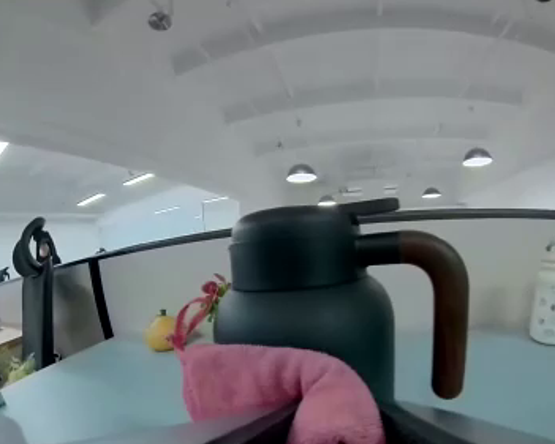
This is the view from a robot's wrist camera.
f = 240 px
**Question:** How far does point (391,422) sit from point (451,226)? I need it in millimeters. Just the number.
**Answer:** 452

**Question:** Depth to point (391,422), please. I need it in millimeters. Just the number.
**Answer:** 61

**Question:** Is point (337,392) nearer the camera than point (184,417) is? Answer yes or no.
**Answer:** yes

